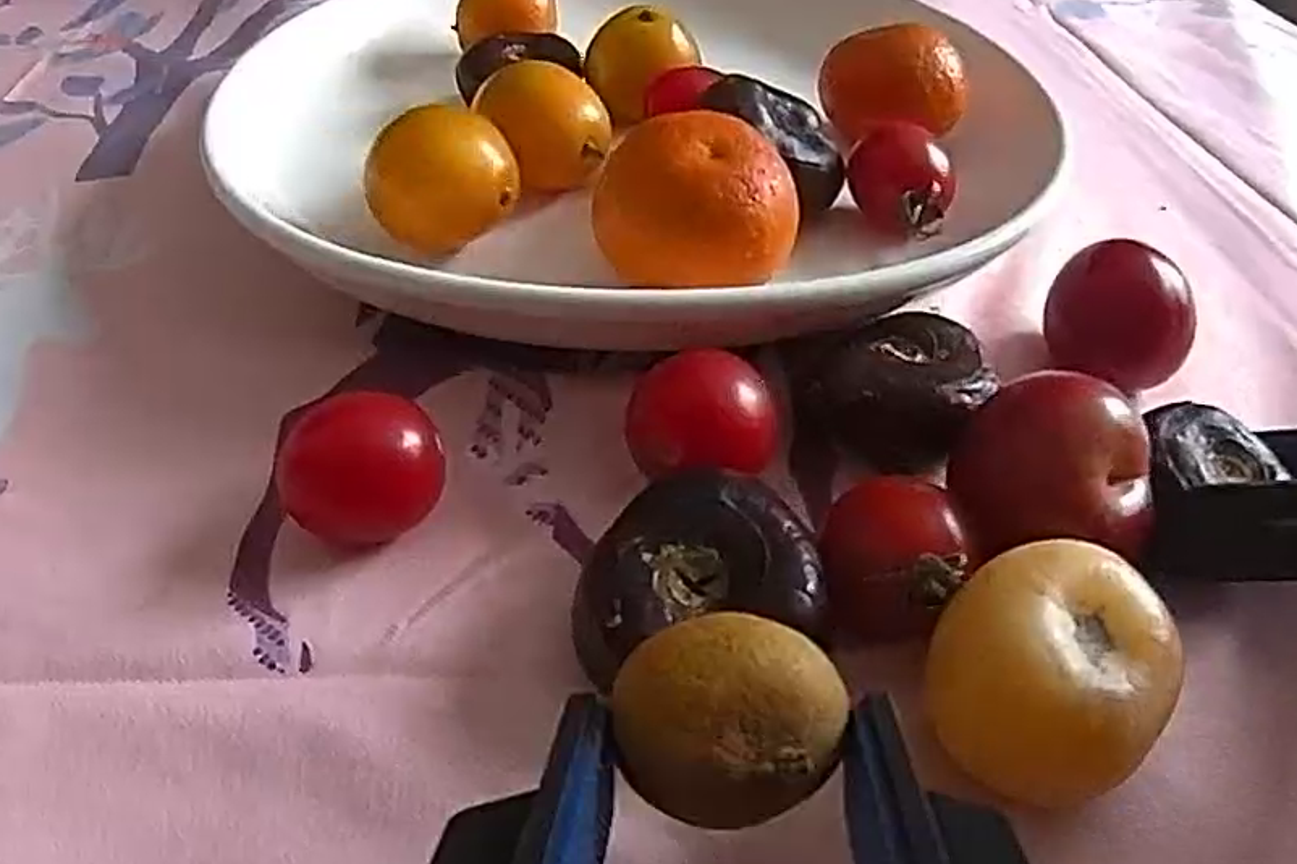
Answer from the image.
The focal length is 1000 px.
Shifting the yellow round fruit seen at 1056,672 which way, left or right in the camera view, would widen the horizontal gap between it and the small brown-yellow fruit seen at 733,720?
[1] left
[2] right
[2]
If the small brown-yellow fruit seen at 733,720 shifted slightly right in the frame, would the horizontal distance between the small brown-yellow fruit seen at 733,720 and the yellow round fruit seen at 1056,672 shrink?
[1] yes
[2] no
[1]
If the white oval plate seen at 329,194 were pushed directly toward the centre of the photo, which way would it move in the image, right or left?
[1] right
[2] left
[1]
